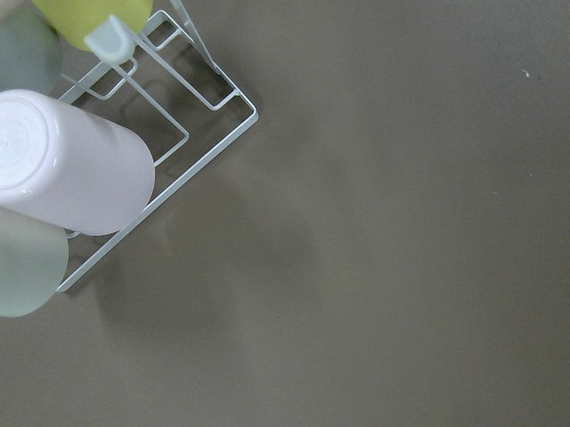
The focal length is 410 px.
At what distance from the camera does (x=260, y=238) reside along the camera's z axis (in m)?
0.34

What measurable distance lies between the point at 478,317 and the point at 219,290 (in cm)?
20.5

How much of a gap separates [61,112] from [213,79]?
0.18m

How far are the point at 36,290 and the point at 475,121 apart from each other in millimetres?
343

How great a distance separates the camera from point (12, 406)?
13.39 inches

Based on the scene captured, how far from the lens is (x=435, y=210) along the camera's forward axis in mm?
335

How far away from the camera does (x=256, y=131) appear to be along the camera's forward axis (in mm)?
355

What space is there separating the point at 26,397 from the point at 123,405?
3.31 inches

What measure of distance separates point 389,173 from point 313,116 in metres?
0.08

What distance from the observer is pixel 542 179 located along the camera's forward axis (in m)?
0.33

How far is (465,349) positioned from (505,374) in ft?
0.11

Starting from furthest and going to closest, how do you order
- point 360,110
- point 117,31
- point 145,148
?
1. point 360,110
2. point 145,148
3. point 117,31

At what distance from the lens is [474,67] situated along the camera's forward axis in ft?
1.14

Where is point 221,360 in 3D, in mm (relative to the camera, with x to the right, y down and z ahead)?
(-51, 116, 332)

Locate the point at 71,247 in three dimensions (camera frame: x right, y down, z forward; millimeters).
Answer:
(-182, 27, 353)

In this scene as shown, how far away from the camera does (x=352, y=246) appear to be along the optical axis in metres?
0.34

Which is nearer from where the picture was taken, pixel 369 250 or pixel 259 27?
pixel 369 250

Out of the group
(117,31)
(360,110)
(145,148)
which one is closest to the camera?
(117,31)

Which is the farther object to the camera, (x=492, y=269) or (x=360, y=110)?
(x=360, y=110)

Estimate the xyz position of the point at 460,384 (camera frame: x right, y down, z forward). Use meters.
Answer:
(0.133, 0.129, 0.315)

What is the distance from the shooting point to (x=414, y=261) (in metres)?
0.33

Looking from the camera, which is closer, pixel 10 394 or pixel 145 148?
pixel 145 148

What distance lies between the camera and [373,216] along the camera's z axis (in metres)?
0.34
